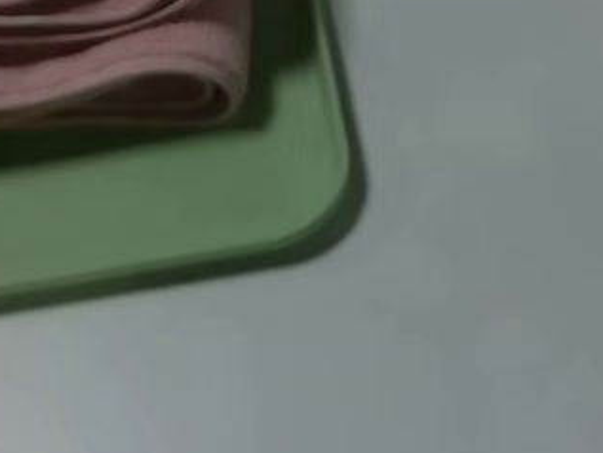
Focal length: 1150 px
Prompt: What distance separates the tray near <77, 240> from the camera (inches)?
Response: 15.5 in

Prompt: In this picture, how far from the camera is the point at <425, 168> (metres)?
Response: 0.397 m

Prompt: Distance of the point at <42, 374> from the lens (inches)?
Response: 14.8 in

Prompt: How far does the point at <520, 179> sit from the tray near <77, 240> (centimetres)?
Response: 15.0 cm

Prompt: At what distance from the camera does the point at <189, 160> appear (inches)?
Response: 15.9 in

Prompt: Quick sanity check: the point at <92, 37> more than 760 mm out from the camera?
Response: no

